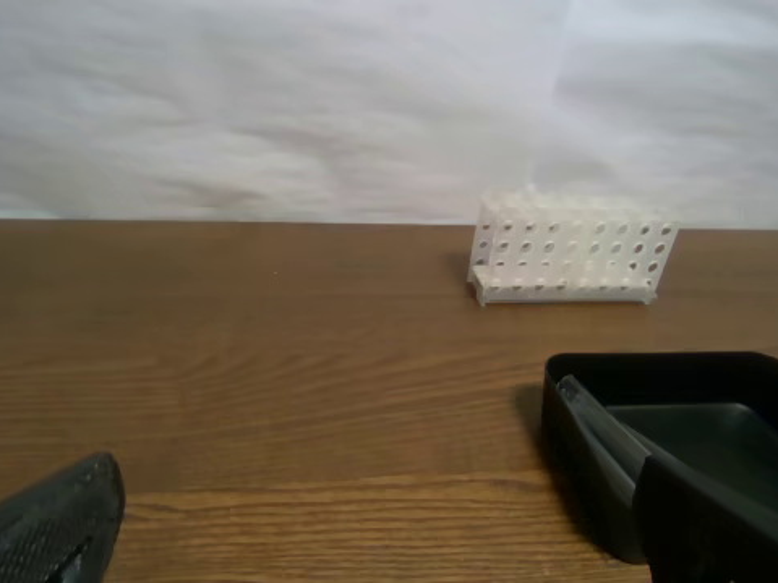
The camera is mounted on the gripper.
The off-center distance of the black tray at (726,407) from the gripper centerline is ten inches to the right.
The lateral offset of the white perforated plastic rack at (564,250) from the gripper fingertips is six inches to the right.
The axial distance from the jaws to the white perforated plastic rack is fifteen inches.
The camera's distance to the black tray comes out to fifteen inches.
